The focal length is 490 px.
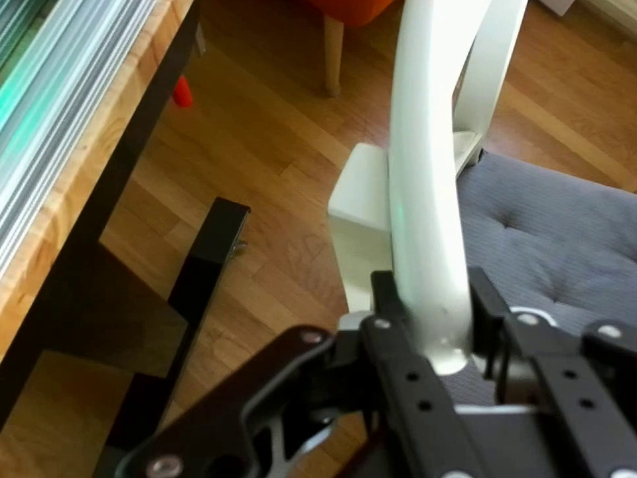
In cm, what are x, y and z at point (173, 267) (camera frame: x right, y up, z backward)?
(-32.0, -6.4, -109.6)

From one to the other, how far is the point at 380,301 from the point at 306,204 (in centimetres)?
103.4

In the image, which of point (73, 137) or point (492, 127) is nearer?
point (73, 137)

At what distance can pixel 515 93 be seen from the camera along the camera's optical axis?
4.602ft

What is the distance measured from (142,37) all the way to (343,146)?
88.0cm

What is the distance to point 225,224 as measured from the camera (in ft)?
3.283

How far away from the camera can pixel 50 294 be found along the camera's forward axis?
1.235ft

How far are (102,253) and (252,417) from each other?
0.403 meters

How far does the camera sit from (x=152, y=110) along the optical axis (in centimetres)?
44.4

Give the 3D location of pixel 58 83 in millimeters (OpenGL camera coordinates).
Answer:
(-170, 102, -329)

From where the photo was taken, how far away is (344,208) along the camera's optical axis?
0.545 ft

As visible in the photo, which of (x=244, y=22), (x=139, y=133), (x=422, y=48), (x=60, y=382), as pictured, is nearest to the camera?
(x=422, y=48)

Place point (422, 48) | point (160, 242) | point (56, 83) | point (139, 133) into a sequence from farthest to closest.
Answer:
point (160, 242) → point (139, 133) → point (56, 83) → point (422, 48)

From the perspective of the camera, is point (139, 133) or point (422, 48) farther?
point (139, 133)

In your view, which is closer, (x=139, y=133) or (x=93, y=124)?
(x=93, y=124)

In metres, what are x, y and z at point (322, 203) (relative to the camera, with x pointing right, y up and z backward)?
(0.010, 0.085, -1.171)

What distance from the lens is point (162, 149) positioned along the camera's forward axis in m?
1.192

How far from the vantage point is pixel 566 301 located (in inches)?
25.49

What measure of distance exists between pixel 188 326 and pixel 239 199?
368mm

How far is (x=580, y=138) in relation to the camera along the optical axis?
1.371m

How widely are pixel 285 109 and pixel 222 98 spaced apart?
0.161 metres

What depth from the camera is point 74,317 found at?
43.5cm

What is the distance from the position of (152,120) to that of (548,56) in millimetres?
1393
